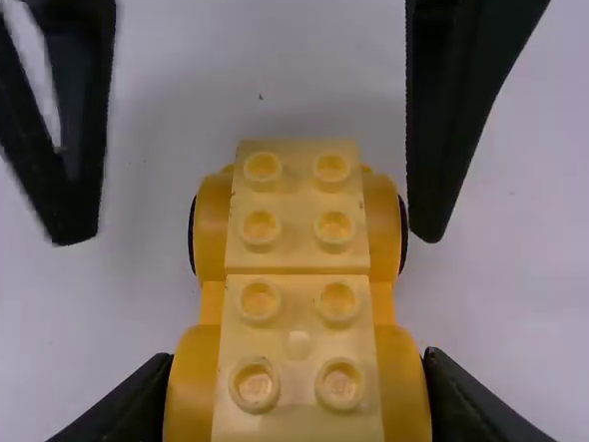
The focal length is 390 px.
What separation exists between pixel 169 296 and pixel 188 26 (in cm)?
14.8

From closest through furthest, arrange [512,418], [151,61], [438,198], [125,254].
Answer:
1. [512,418]
2. [438,198]
3. [125,254]
4. [151,61]

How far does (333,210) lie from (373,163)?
0.068 metres

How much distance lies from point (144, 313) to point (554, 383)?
124mm

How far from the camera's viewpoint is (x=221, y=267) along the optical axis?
103mm

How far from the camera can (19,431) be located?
105 millimetres

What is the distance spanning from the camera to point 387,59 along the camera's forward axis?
0.615 feet

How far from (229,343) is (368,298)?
0.102ft

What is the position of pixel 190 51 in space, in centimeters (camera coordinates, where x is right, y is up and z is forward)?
(-5.1, 8.3, 19.2)

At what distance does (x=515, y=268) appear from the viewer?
130 mm

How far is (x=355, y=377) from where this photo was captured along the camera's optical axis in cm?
7.5

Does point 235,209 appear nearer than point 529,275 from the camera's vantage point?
Yes

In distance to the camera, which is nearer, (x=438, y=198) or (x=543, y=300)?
(x=438, y=198)

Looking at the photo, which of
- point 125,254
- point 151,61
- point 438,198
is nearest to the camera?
point 438,198

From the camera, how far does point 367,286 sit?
8.6cm

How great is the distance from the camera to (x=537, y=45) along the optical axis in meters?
0.192

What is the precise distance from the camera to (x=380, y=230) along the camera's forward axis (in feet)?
0.334

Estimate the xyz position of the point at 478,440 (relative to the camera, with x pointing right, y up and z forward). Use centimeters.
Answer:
(2.9, -3.5, 6.1)

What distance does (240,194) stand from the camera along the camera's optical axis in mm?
97

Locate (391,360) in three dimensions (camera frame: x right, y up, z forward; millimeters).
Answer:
(21, -30, 84)

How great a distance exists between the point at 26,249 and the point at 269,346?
0.106m

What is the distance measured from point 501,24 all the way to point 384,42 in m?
0.134

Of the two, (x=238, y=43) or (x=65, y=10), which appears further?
(x=238, y=43)
